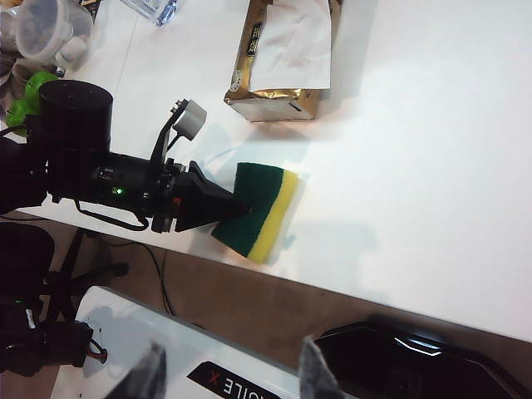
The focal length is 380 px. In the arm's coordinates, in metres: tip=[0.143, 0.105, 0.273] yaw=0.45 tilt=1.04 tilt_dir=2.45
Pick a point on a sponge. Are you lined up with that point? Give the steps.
Sponge: pixel (259, 212)
Spot straight below the gripper: (456, 343)
Offset right in the image: about -0.170 m
Offset up in the image: about 0.126 m
Image right, in the arm's axes = (cos(yaw), sin(yaw)) = (cos(0.45), sin(0.45)) = (0.900, 0.435)
Image up, in the arm's axes = (-sin(yaw), cos(yaw)) = (-0.435, 0.900)
Move = offset right * image right + offset up * image up = -0.170 * (0.900, 0.435) + 0.126 * (-0.435, 0.900) = (-0.208, 0.039) m
Target = tip + move = (0.143, 0.105) + (-0.208, 0.039) = (-0.065, 0.144) m
Length of the move = sqrt((-0.208)^2 + 0.039^2) = 0.212 m
Lined up (within 0.02 m)? 0.212 >= 0.02, so no
